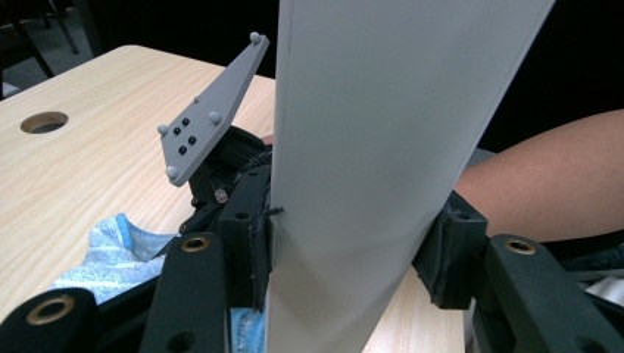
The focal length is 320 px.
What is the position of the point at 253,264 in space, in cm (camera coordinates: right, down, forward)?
(-1.3, 2.1, 7.5)

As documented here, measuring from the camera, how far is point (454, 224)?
0.246 feet

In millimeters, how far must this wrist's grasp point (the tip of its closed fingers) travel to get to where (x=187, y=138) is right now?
88

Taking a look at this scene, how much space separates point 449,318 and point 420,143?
257 mm

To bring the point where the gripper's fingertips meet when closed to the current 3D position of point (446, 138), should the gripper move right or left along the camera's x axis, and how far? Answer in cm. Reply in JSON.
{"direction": "right", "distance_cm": 1.8}

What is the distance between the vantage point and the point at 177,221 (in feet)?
1.020

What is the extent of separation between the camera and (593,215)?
23.6 cm

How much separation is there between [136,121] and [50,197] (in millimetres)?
143

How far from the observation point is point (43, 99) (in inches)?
17.00

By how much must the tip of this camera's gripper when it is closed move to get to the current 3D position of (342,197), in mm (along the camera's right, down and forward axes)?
(-3, -1, -36)

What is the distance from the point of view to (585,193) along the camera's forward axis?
23.3 cm

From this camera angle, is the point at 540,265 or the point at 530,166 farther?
the point at 530,166

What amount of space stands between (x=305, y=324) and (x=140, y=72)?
1.751 feet

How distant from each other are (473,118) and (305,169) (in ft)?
0.121

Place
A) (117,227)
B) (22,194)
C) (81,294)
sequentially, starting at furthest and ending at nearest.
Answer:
(22,194) > (117,227) > (81,294)

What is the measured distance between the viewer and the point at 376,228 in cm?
8.1

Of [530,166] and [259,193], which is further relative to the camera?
[530,166]

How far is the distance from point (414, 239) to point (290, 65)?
5.5 cm

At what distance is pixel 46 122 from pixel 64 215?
0.583 feet

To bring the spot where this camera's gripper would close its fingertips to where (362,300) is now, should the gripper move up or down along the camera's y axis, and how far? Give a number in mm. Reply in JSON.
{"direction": "down", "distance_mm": 32}

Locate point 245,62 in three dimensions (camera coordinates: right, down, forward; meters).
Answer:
(-0.034, -0.059, 0.164)

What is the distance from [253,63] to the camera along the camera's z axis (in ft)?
0.538

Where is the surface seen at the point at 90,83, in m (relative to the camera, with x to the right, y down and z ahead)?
(-0.330, -0.140, 0.475)

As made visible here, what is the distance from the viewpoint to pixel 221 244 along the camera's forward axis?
0.228 ft

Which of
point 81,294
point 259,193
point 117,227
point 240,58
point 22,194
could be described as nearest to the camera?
point 81,294

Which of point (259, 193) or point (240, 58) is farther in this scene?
point (240, 58)

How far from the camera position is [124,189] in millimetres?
333
